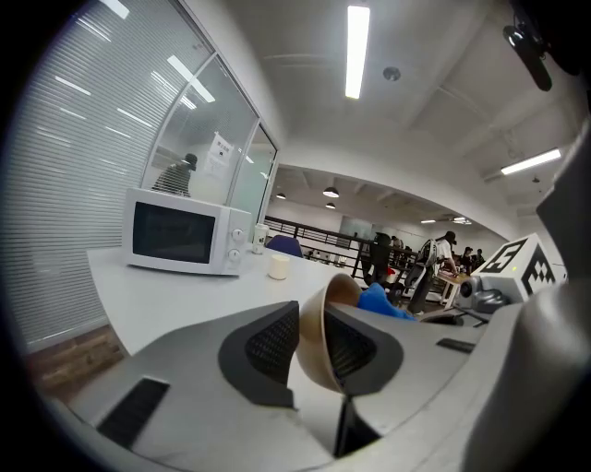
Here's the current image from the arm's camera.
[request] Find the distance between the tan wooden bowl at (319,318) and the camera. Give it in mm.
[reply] Seen from the camera, the tan wooden bowl at (319,318) lies at a depth of 95 millimetres.
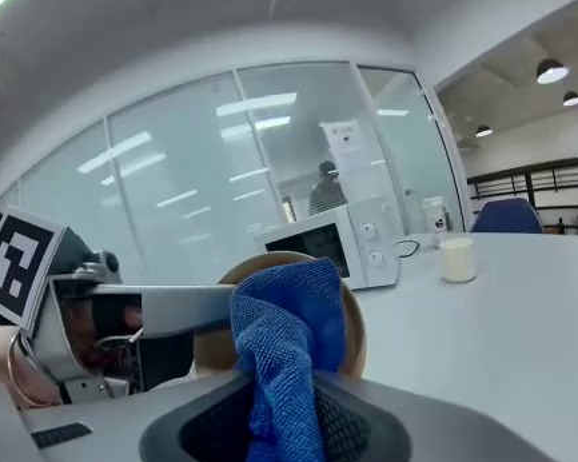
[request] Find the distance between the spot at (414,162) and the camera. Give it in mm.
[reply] Seen from the camera, the spot at (414,162) lies at a depth of 1735 millimetres.
